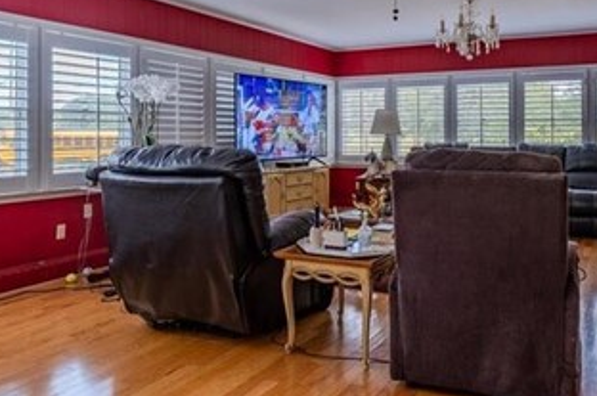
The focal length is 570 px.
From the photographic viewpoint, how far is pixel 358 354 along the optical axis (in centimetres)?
314

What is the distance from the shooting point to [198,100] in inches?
238

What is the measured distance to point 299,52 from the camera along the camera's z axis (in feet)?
25.1

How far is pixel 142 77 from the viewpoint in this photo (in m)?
5.03

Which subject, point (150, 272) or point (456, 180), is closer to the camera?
point (456, 180)

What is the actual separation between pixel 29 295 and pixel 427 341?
3.11m

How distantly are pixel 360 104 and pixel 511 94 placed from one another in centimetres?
224

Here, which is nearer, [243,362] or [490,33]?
[243,362]

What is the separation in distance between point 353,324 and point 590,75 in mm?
4913

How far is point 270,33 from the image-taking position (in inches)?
278

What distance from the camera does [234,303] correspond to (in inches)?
128

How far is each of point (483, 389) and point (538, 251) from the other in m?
0.68

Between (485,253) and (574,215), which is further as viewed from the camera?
(574,215)

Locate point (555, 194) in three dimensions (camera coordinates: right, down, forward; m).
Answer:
(1.02, -0.01, 2.16)

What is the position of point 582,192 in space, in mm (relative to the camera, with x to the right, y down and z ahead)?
(3140, -56, 5983)

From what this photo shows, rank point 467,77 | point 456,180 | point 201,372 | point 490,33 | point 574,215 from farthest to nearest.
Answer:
1. point 467,77
2. point 574,215
3. point 490,33
4. point 201,372
5. point 456,180

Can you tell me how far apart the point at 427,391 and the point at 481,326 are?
434 mm

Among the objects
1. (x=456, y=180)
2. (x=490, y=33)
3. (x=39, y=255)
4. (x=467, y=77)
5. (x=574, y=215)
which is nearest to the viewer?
(x=456, y=180)

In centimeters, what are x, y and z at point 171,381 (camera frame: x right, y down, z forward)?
(-57, 85, 294)

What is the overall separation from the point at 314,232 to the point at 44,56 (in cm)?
289

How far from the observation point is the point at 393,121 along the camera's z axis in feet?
19.8

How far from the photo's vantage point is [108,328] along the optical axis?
3775 millimetres

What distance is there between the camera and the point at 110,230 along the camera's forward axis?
3.58m
